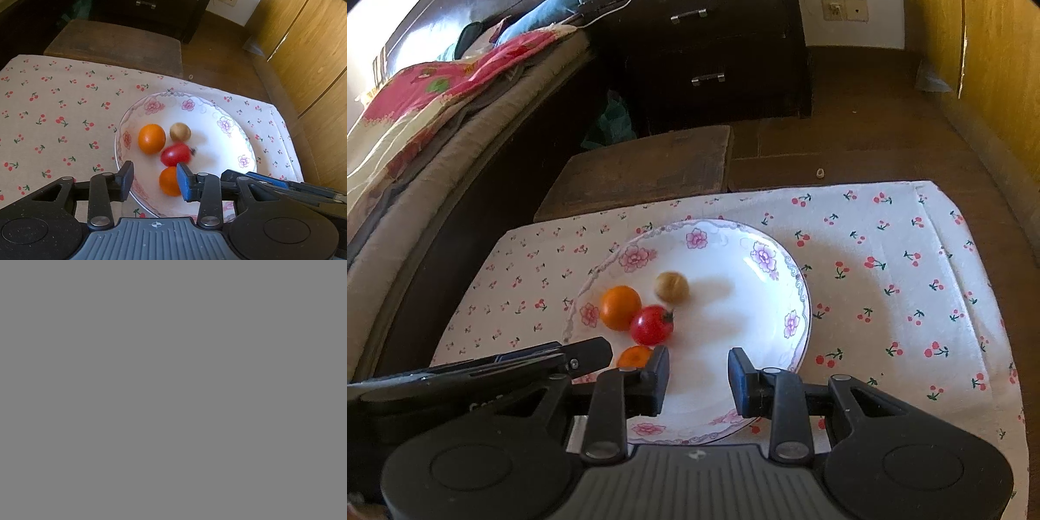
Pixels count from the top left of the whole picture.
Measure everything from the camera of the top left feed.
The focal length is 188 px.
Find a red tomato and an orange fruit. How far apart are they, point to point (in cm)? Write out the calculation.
Red tomato: pixel (176, 153), depth ≈ 20.3 cm
Orange fruit: pixel (151, 138), depth ≈ 21.0 cm
Gap across the image ≈ 3.2 cm
Depth gap = 21.0 − 20.3 = 0.7 cm
Total distance = √(gap across the image² + depth gap²) = √(3.2² + 0.7²) = 3.3 cm
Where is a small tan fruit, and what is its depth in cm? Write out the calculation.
Position in the image: (180, 132)
Opposite edges: (168, 132), (191, 132)
Span in pixels = 191 − 168 = 23 px
Physical span ≈ 2.9 cm
Depth = focal length × physical span ÷ span in pixels = 188 × 2.9 ÷ 23 = 23.7 cm
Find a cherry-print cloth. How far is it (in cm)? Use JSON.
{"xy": [32, 116], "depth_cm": 21.1}
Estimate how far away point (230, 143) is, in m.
0.256
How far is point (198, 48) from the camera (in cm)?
93.6
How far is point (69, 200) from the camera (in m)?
0.075
